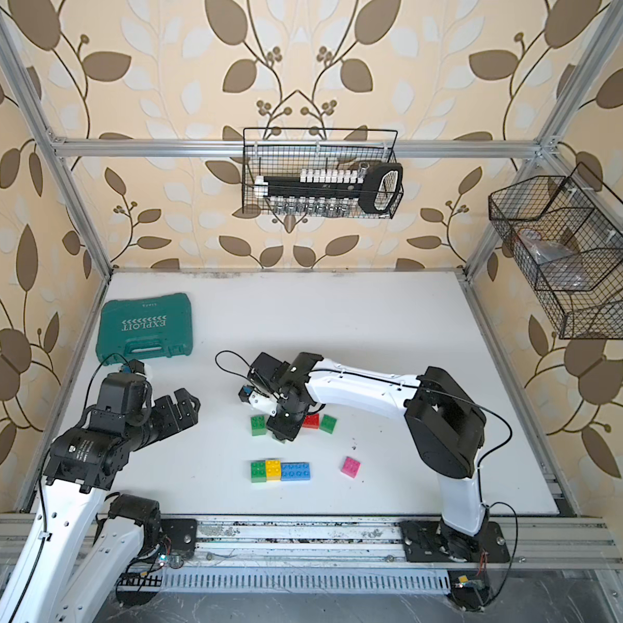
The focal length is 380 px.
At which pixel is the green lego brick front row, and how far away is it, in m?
(258, 469), 0.814 m
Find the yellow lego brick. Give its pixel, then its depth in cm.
(273, 466), 81.6 cm
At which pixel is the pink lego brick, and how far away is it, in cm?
(350, 467), 83.0 cm
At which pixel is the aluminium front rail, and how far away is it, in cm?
(221, 542), 77.1 cm
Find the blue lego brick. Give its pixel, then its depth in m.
(288, 471), 0.830 m
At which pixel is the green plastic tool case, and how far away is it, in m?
(161, 326), 1.032 m
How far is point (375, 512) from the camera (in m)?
0.790
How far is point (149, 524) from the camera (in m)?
0.667
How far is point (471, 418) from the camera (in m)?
0.525
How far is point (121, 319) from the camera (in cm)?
104.8
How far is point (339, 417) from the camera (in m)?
0.911
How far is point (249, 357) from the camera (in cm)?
73.4
